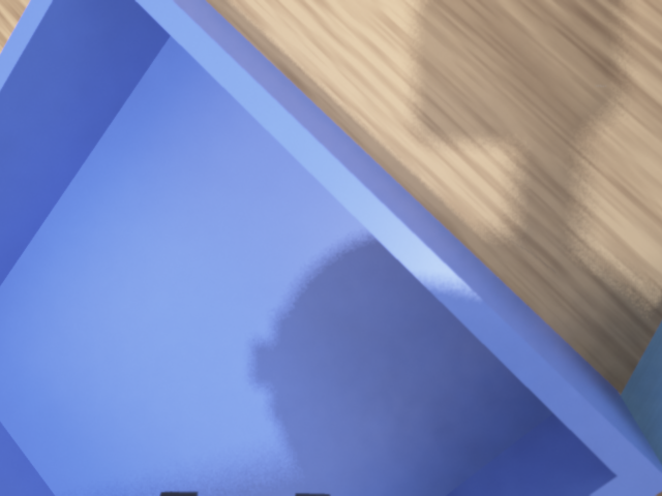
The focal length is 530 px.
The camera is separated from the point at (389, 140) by 15.8 cm.
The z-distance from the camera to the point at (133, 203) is 18.4 cm.
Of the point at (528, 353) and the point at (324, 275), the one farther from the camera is the point at (324, 275).
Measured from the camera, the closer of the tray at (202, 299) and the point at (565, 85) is the point at (565, 85).
